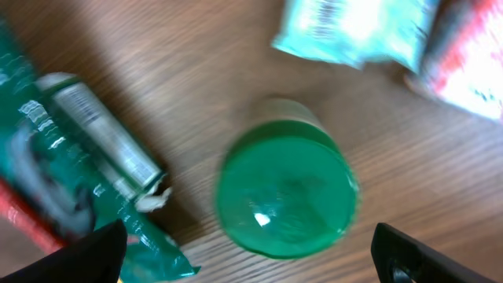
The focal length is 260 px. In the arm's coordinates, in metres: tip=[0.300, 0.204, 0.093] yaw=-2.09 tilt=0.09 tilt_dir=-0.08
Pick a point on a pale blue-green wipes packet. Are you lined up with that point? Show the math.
Pale blue-green wipes packet: pixel (351, 32)
Spot straight below the gripper: (250, 211)
Offset right in the picture ~ 0.054 m
Offset up in the picture ~ 0.073 m
Picture right, in the arm's axes = (cos(yaw), sin(yaw)) = (cos(-2.09), sin(-2.09)) = (-0.496, -0.868)
Picture up, in the arm's axes = (-sin(yaw), cos(yaw)) = (0.868, -0.496)
Move = offset right * picture right + offset up * picture up = 0.054 * (-0.496, -0.868) + 0.073 * (0.868, -0.496) = (0.037, -0.083) m
Goal = tip + move = (0.300, 0.204) + (0.037, -0.083) = (0.337, 0.121) m
Length of the move = sqrt(0.037**2 + (-0.083)**2) = 0.091 m
Lined up (within 0.02 m)? 0.091 >= 0.02, so no
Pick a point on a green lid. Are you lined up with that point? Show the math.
Green lid: pixel (287, 192)
Spot straight below the gripper: (250, 211)
Offset right in the picture ~ 0.015 m
Offset up in the picture ~ 0.010 m
Picture right, in the arm's axes = (cos(yaw), sin(yaw)) = (cos(-2.09), sin(-2.09)) = (-0.496, -0.868)
Picture up, in the arm's axes = (-sin(yaw), cos(yaw)) = (0.868, -0.496)
Move = offset right * picture right + offset up * picture up = 0.015 * (-0.496, -0.868) + 0.010 * (0.868, -0.496) = (0.001, -0.018) m
Goal = tip + move = (0.300, 0.204) + (0.001, -0.018) = (0.301, 0.186) m
Length of the move = sqrt(0.001**2 + (-0.018)**2) = 0.018 m
Lined up (within 0.02 m)? 0.018 < 0.02, so yes
